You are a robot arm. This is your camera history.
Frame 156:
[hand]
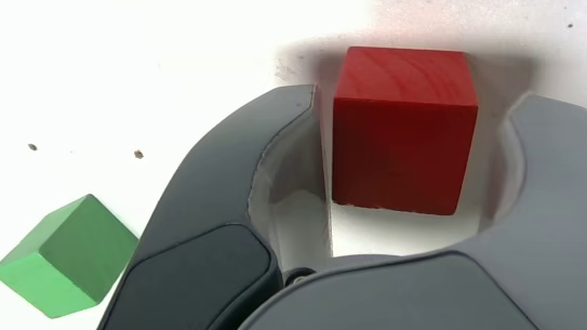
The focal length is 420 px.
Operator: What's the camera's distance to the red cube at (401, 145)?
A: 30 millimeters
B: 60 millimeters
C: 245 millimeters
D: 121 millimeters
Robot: D
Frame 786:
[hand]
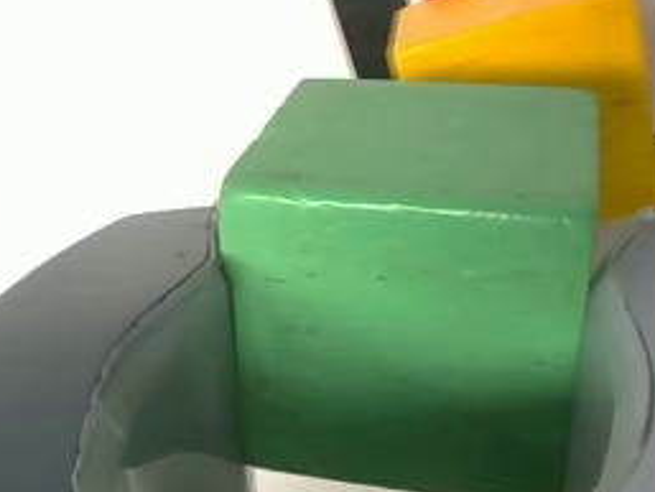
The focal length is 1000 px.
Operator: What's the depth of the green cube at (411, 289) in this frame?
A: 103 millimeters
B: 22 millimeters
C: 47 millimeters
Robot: A
